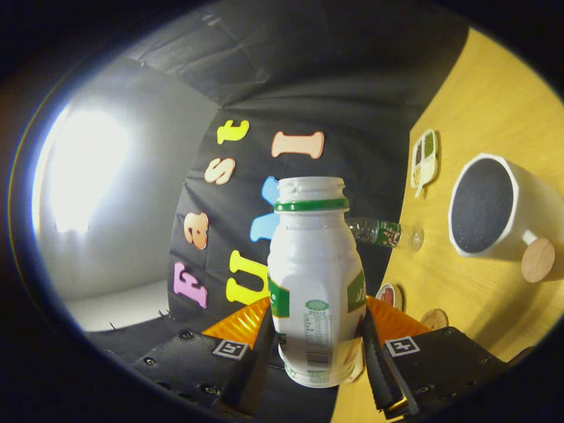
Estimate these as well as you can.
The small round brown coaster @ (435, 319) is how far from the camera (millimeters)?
About 173 mm
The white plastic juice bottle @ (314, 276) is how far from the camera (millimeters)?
About 81 mm
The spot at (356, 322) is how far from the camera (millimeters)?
About 85 mm
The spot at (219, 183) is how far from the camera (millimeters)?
About 1043 mm
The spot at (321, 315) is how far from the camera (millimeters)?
About 79 mm
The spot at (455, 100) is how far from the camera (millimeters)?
About 225 mm
